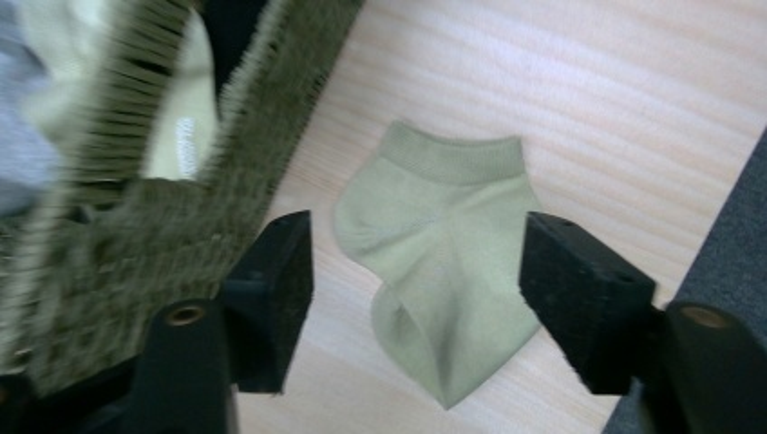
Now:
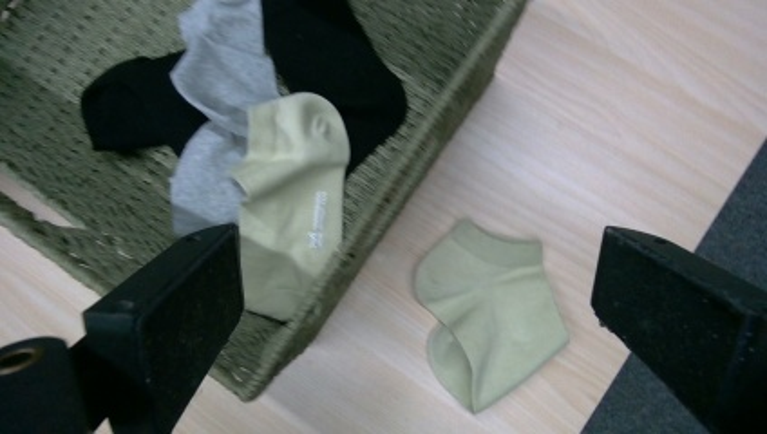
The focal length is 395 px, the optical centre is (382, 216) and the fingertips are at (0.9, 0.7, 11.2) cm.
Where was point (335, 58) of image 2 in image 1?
out of view
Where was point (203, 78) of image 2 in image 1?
out of view
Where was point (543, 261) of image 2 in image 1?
[526, 168]
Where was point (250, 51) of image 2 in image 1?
out of view
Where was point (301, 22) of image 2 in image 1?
out of view
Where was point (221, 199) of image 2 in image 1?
[31, 151]
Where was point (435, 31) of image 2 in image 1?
out of view
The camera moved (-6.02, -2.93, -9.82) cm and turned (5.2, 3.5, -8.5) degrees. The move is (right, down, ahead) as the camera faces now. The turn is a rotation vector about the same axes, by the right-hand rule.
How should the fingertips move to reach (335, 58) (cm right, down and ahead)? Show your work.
Same point in image 1: out of view, so can't triangulate
Estimated depth ≈ 30.1 cm
Right of the camera = (x − centre x) × depth / focal length = (335 − 382) × 30.1 / 395 = -3.6 cm
Down from the camera = (y − centre y) × depth / focal length = (58 − 216) × 30.1 / 395 = -12.0 cm
Offset = (right, down, depth) − fingertips = (-3.6, -12.0, 30.1) − (0.9, 0.7, 11.2) = (-4.5, -12.7, 18.9) cm
Between the fingers? no
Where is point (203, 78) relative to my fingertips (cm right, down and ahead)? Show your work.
Same point in image 1: out of view, so can't triangulate
Estimated depth ≈ 27.9 cm
Right of the camera ≈ -12.8 cm
Down from the camera ≈ -9.9 cm
Offset = (right, down, depth) − fingertips = (-12.8, -9.9, 27.9) − (0.9, 0.7, 11.2) = (-13.7, -10.6, 16.7) cm
Between the fingers? no
